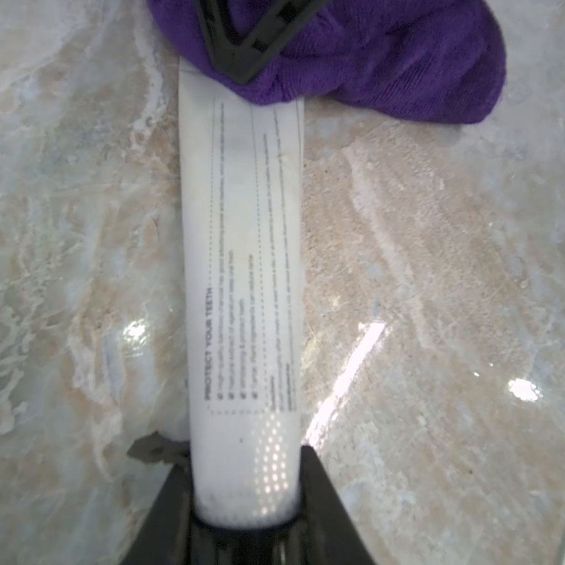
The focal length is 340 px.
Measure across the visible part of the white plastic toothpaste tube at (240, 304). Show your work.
Physical span ≈ 12.3 cm
Endpoints: (240, 98), (241, 528)
Apparent span = √((241 − 240)² + (528 − 98)²) = 430 px
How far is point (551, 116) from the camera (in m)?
0.163
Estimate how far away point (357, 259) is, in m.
0.126
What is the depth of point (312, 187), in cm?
12.9
